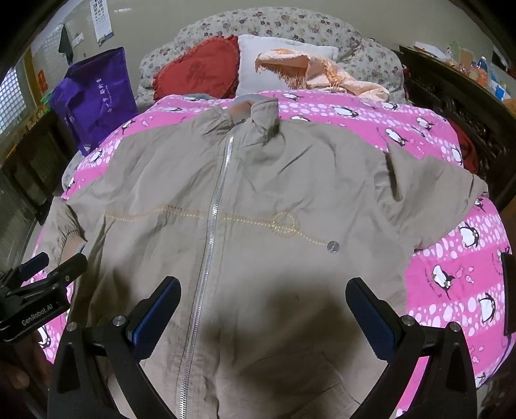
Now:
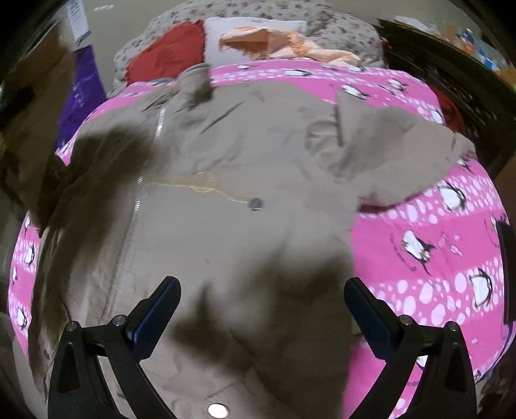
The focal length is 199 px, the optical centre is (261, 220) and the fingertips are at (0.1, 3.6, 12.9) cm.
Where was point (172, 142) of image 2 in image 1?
[245, 177]
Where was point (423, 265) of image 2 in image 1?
[446, 292]
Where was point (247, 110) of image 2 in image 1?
[319, 155]
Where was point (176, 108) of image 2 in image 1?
[249, 142]
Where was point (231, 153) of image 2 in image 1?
[308, 197]
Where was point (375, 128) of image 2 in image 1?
[419, 181]
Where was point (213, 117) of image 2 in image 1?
[288, 158]
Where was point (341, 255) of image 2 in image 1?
[400, 291]
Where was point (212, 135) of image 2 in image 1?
[288, 176]
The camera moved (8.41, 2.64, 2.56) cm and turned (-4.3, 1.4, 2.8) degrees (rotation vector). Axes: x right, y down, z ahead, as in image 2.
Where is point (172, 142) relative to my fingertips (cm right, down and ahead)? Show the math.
In image 1: (245, 177)
Lens distortion: too large to triangulate
Estimated depth ≈ 22.1 cm
Right of the camera ≈ -11.4 cm
Down from the camera ≈ -10.0 cm
Offset = (right, down, depth) − fingertips = (-11.4, -10.0, 22.1) − (0.1, 3.6, 12.9) = (-11.5, -13.6, 9.2) cm
Between the fingers? no
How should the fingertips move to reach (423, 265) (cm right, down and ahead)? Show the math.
In image 1: (446, 292)
Lens distortion: too large to triangulate
Estimated depth ≈ 16.5 cm
Right of the camera ≈ 18.2 cm
Down from the camera ≈ 5.0 cm
Offset = (right, down, depth) − fingertips = (18.2, 5.0, 16.5) − (0.1, 3.6, 12.9) = (18.1, 1.4, 3.6) cm
Between the fingers? no
